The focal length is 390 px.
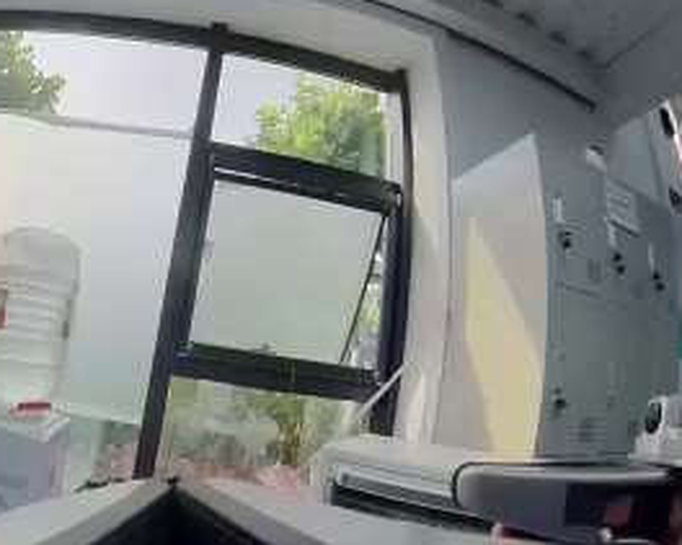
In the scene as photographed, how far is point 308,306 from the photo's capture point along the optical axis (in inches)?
64.84

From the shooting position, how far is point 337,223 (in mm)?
1764

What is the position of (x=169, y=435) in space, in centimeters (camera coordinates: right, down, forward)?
(-62.5, 64.5, 133.6)

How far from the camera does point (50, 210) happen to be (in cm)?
122.3

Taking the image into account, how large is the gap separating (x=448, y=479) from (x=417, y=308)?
3.662 ft

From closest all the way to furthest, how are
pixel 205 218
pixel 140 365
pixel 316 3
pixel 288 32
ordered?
pixel 140 365 → pixel 205 218 → pixel 316 3 → pixel 288 32

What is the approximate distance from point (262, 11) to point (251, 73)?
0.289 meters

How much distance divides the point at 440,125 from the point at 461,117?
0.118 metres

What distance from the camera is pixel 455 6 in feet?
5.842

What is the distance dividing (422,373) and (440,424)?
21.4 centimetres

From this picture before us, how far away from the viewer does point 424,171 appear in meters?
1.774

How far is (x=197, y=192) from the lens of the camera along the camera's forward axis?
1.430 m

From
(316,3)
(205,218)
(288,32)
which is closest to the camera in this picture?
(205,218)

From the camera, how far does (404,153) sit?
1882 millimetres

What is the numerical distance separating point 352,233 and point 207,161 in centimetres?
70.1

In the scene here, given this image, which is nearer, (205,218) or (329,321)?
(205,218)

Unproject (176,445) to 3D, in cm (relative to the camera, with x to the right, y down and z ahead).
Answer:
(-59.8, 69.0, 134.9)

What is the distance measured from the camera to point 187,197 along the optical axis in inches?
55.37

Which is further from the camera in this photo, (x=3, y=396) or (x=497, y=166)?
(x=497, y=166)

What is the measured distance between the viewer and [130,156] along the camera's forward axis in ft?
4.618

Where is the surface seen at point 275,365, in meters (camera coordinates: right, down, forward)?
(-0.230, 0.346, 1.431)

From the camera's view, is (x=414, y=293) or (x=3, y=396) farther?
(x=414, y=293)

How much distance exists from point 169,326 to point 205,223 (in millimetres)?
425
